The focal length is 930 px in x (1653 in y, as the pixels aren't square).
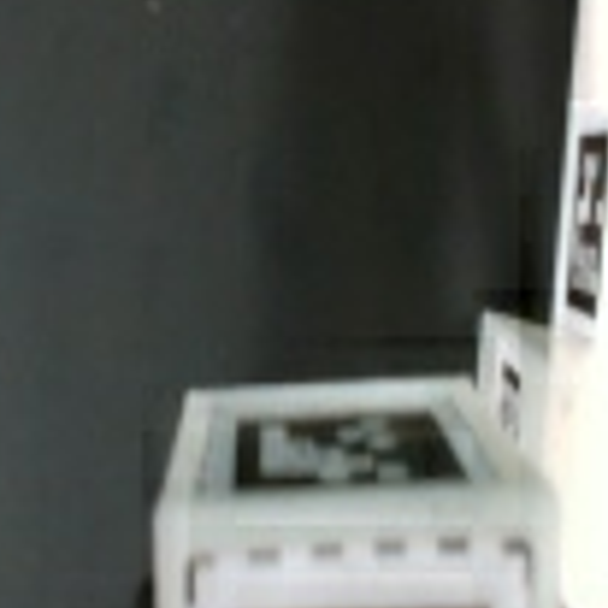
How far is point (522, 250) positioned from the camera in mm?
269

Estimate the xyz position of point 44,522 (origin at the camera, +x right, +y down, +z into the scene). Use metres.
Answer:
(-0.076, 0.036, 0.274)

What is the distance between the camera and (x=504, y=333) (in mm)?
243

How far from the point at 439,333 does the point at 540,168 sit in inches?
1.55

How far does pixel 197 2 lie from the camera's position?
26.6 cm

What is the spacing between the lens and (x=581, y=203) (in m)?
0.184

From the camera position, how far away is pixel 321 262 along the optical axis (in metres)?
0.270

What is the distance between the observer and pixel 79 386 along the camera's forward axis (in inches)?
10.72

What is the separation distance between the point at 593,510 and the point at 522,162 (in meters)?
0.107

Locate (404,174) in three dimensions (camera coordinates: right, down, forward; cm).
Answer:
(2.9, -2.1, 26.9)

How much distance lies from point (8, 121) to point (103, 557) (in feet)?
0.251

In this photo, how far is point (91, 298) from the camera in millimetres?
271

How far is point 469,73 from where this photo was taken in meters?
0.267

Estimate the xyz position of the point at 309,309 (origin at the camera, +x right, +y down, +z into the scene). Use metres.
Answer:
(0.002, 0.001, 0.271)

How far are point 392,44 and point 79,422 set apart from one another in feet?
0.361

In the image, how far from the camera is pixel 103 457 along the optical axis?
0.273 metres

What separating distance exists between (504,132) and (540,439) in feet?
0.245

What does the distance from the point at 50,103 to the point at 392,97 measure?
9.9 centimetres
